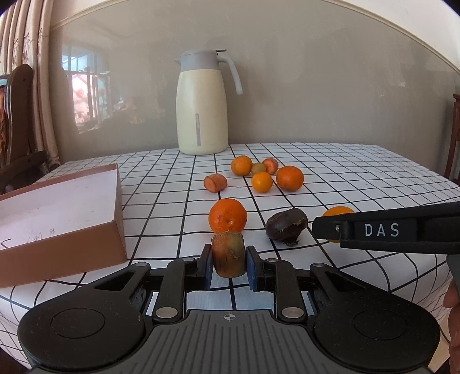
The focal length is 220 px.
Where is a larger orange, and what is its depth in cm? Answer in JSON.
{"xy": [241, 165], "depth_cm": 36.7}
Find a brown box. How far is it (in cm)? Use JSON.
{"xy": [61, 226], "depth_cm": 22.9}
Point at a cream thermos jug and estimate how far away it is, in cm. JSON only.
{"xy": [200, 97], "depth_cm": 45.7}
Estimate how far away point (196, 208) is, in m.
0.281
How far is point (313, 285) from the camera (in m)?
0.086
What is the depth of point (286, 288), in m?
0.076
